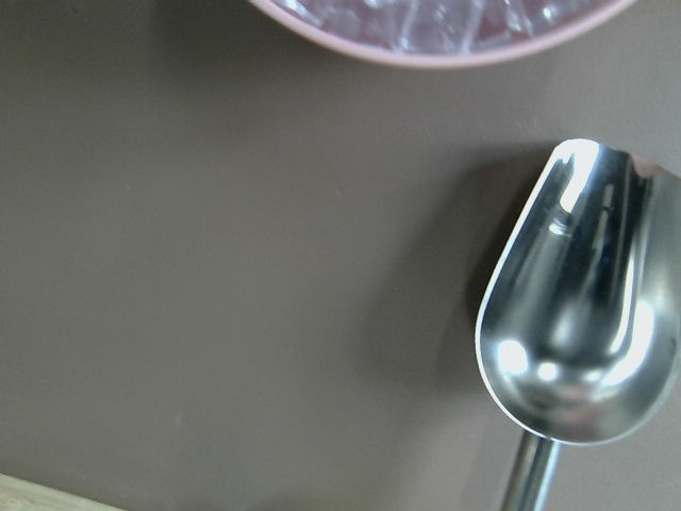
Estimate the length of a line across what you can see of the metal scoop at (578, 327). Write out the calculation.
Physical size ≈ 15.9 cm
Endpoints: (578, 139), (578, 444)
Size in the image = 444 - 139 = 305 px
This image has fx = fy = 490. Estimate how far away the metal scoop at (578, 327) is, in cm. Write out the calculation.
Depth = focal length × physical size / size in the image = 490 × 15.9 / 305 = 25.5 cm
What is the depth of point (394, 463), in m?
0.295
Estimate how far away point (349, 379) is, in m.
0.287
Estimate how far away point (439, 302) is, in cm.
28.0
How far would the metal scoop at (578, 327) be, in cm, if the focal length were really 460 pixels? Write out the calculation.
Depth = focal length × physical size / size in the image = 460 × 15.9 / 305 = 24.0 cm
